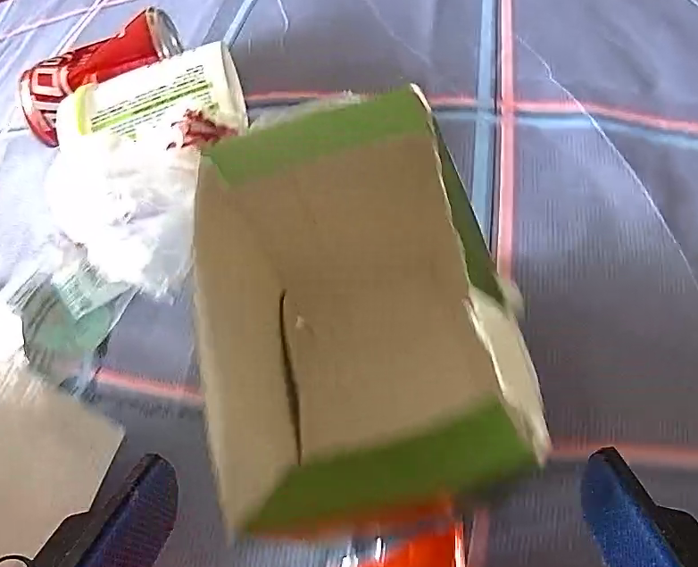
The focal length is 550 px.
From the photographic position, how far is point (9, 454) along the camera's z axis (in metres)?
0.165

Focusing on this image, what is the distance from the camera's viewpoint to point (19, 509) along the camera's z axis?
159 millimetres

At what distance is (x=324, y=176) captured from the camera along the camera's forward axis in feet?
0.418

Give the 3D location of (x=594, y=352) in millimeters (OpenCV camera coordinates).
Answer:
(90, 25, 187)

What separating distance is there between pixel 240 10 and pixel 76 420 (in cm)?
28.7

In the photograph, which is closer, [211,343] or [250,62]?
[211,343]

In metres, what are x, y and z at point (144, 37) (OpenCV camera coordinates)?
(-0.111, -0.133, 0.260)

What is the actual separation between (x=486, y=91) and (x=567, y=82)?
0.143 feet

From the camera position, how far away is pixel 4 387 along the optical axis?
0.172 m

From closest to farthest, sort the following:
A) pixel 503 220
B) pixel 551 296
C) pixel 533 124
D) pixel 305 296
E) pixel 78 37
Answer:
pixel 305 296 → pixel 551 296 → pixel 503 220 → pixel 533 124 → pixel 78 37

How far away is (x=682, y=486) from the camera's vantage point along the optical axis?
156mm

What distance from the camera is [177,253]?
0.209 meters

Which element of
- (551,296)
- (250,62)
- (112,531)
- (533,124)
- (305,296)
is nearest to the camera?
(112,531)

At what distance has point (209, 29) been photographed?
336 millimetres

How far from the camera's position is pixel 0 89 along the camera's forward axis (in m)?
0.377

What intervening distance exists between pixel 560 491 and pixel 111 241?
195mm

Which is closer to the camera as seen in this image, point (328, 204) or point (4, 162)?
point (328, 204)

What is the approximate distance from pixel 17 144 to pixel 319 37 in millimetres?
218

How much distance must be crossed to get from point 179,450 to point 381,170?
13.7cm

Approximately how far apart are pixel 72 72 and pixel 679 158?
314 mm

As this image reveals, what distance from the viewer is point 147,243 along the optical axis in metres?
0.209

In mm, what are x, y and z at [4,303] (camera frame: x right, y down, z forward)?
(-144, 6, 197)

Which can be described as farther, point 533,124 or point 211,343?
point 533,124
